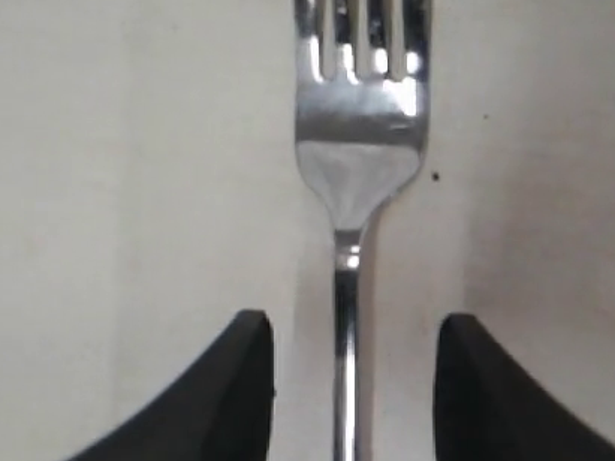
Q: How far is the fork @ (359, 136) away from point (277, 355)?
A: A string stretched from the fork @ (359, 136) to point (277, 355) would measure 46 millimetres.
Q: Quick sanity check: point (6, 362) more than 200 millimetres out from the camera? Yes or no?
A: No.
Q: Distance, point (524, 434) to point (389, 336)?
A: The segment joining point (524, 434) and point (389, 336) has a length of 61 millimetres.
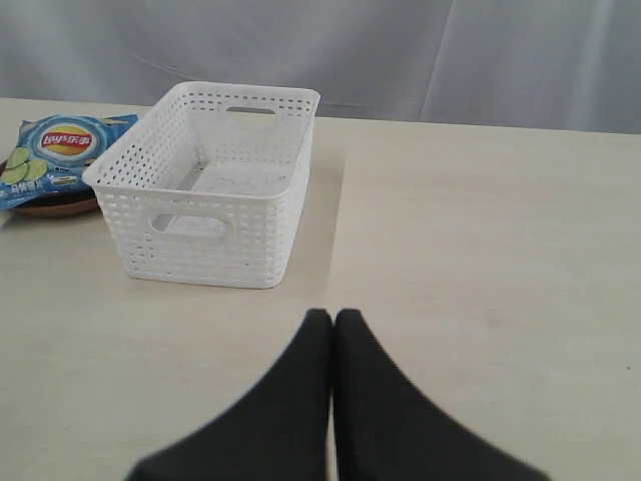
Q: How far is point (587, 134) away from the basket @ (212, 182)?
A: A string stretched from point (587, 134) to the basket @ (212, 182) would measure 482 millimetres.
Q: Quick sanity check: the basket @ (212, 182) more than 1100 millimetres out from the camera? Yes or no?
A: No.
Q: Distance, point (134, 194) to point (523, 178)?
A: The segment joining point (134, 194) and point (523, 178) has a length of 409 millimetres.
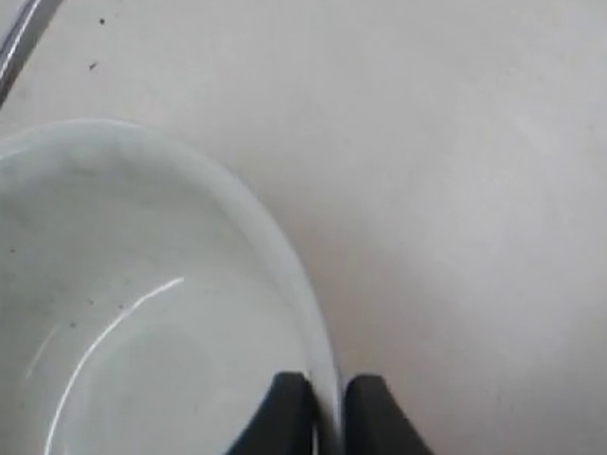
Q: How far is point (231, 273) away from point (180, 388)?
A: A string stretched from point (231, 273) to point (180, 388) would measure 31 millimetres.
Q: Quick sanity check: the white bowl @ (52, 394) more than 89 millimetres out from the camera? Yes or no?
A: Yes.
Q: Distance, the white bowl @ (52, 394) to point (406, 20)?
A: The segment joining the white bowl @ (52, 394) and point (406, 20) has a length of 125 millimetres.
